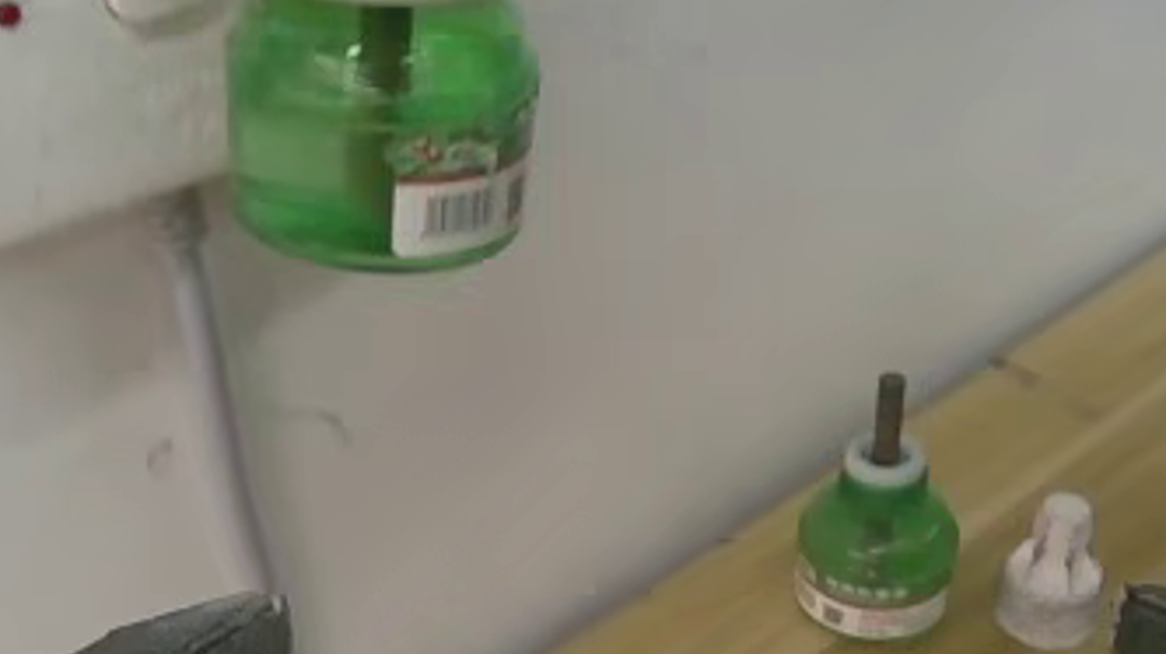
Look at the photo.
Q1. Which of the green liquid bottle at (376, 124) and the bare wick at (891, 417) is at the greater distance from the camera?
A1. The bare wick.

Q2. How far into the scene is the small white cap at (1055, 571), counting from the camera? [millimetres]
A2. 370 mm.

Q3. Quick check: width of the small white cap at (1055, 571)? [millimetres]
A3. 26 mm.

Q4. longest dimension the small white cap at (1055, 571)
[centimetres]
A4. 4.2 cm.

